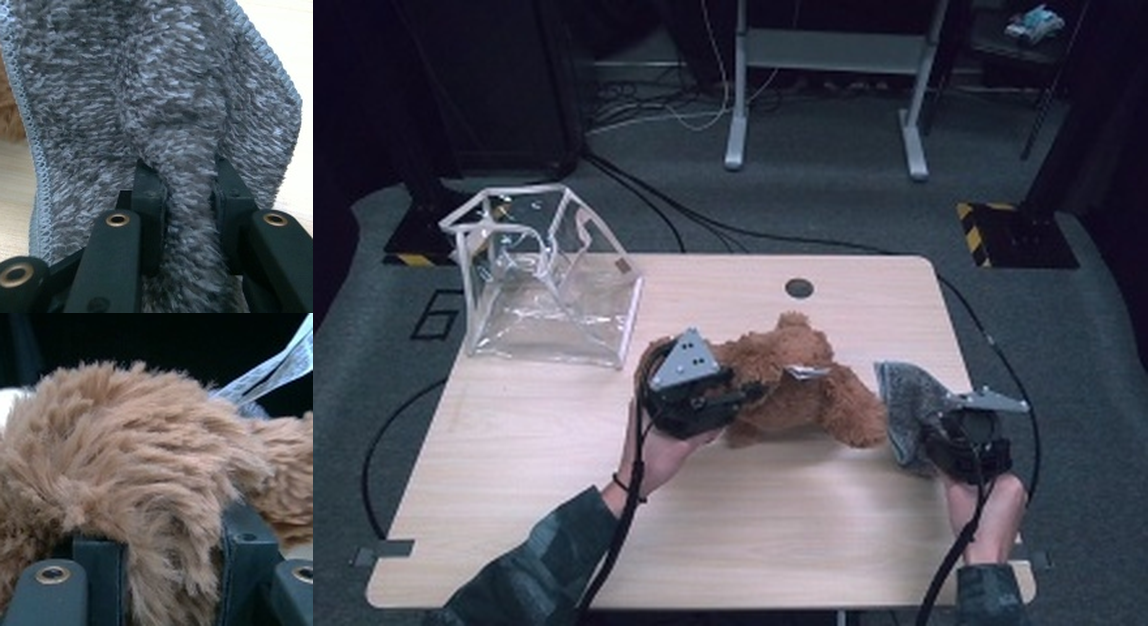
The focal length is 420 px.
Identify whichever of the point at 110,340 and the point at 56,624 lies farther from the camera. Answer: point at 110,340
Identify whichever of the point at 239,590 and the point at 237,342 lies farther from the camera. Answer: point at 237,342
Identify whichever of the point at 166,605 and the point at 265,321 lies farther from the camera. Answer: point at 265,321
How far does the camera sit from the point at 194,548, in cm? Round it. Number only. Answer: 9
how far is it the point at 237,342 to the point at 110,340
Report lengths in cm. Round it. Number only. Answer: 45
